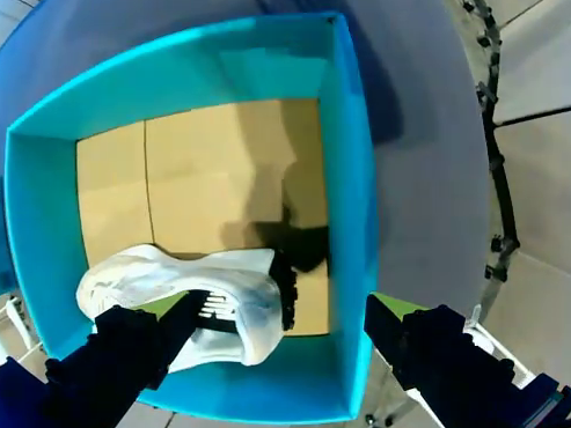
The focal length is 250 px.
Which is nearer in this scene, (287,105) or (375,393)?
(287,105)

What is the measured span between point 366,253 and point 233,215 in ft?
0.567

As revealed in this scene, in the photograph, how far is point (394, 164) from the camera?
256 millimetres

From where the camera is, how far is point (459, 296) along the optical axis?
0.899 ft

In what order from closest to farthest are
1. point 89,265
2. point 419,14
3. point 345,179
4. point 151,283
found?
point 345,179 < point 151,283 < point 419,14 < point 89,265

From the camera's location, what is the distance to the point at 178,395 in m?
0.171

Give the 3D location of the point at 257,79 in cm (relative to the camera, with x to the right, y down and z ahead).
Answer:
(-2.4, -11.9, 19.2)

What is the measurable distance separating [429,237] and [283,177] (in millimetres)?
193

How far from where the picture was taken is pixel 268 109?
0.249 metres

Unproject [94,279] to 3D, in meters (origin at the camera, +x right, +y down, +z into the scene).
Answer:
(-0.231, 0.083, 0.223)

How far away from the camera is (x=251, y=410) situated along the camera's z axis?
0.161 m

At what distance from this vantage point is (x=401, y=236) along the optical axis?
266mm

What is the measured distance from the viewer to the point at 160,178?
0.264 metres

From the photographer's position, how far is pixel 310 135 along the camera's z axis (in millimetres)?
251

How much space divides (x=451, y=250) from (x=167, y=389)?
367 mm

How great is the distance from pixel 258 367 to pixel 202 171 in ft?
0.733

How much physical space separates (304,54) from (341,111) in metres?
0.056

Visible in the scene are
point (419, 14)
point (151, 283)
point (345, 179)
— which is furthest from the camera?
point (419, 14)

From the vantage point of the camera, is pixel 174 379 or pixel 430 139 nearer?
pixel 174 379

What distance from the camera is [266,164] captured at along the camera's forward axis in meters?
0.256

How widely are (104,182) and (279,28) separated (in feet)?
0.970

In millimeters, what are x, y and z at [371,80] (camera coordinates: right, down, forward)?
(102, -156, 245)
